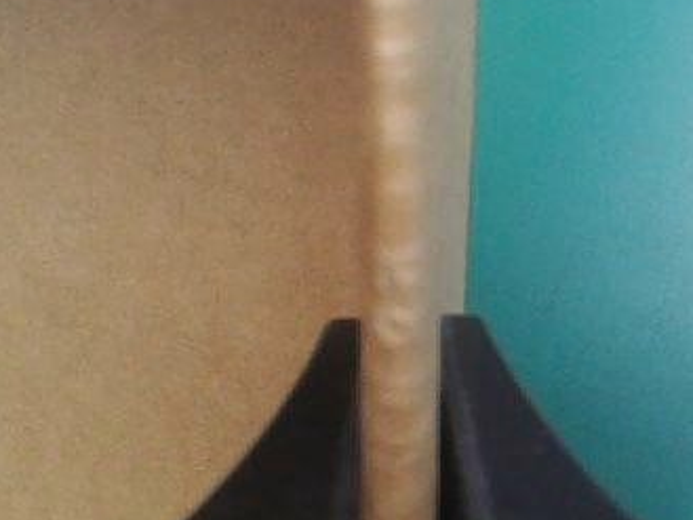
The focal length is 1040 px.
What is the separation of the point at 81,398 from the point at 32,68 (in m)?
0.059

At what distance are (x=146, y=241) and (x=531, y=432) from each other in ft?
0.332

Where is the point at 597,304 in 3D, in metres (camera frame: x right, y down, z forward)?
(0.095, 0.017, 0.395)

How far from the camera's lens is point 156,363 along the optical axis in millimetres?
187

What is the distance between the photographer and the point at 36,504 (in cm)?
19.8

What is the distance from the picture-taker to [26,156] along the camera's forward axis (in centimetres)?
18.3

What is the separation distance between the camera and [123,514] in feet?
0.637

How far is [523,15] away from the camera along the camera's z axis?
43.5cm

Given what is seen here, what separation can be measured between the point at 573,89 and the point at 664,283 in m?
0.088

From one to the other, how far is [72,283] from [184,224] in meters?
0.024

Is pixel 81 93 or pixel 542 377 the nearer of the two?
pixel 81 93

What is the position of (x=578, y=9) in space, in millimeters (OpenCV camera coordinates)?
(98, -105, 426)

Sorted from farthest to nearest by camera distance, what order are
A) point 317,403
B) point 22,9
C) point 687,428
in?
point 687,428 > point 22,9 > point 317,403

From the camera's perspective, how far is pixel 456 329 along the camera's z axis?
0.372 ft

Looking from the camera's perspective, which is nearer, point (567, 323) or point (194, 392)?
point (194, 392)

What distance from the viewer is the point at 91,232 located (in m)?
0.183

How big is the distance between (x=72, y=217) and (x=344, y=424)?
0.103 metres

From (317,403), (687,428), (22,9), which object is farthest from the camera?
(687,428)

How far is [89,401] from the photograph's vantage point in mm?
191

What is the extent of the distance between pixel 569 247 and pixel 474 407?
0.317 metres

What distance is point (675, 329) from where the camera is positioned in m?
0.382

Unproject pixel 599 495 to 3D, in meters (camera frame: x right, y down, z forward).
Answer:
(0.020, 0.019, 0.086)

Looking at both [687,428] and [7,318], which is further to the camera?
[687,428]
